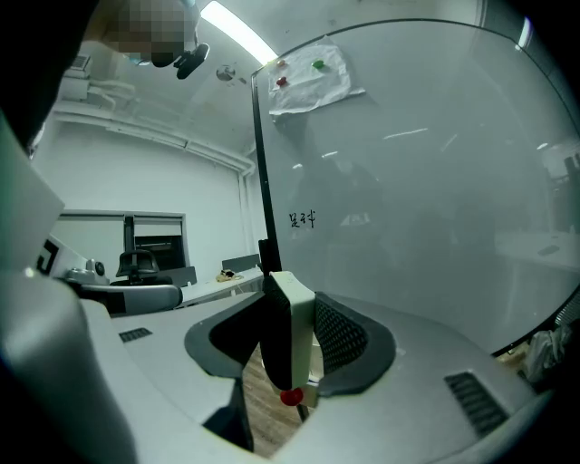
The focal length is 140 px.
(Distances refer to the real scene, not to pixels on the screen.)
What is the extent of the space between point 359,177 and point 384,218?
0.237 feet

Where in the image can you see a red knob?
(291,396)

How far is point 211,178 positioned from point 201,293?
1.959 metres

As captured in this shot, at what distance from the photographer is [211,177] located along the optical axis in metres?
2.231

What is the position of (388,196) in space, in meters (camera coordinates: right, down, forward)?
(0.139, -0.049, 0.168)

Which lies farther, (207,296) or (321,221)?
(207,296)

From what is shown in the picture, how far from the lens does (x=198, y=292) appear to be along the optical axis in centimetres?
130.7

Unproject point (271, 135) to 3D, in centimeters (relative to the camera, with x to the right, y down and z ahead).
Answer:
(-4.2, -20.8, 26.5)

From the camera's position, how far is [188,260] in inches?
67.66

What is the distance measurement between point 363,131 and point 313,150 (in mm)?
91

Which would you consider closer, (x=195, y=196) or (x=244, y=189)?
(x=195, y=196)

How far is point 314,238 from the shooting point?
0.735ft

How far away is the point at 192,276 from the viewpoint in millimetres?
1570

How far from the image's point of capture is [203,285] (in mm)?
1511

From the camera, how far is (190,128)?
6.005 ft

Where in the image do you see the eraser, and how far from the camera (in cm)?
(288, 331), 8.6 cm

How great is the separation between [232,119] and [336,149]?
299.5 centimetres

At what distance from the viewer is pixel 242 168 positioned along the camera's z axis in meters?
2.598

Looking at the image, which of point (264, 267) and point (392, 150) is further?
point (264, 267)
